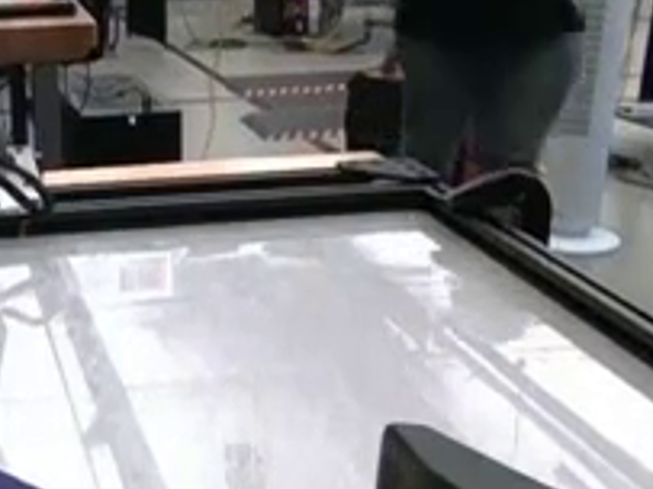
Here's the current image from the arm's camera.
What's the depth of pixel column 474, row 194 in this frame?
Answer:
81.2 centimetres
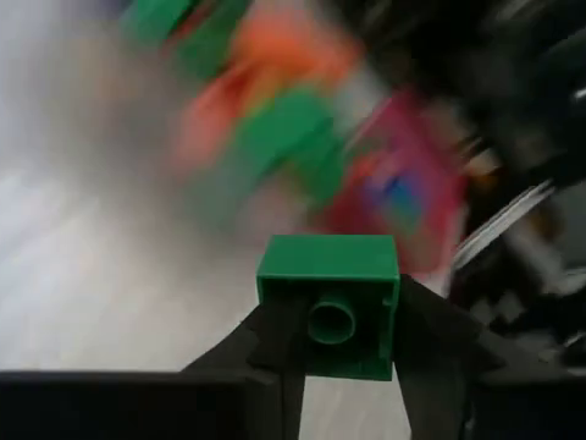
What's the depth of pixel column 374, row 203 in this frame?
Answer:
31.5 centimetres
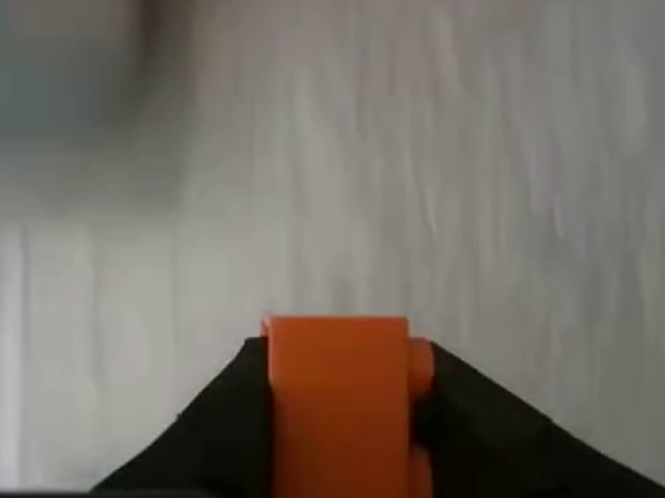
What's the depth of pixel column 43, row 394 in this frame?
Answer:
14.9 centimetres
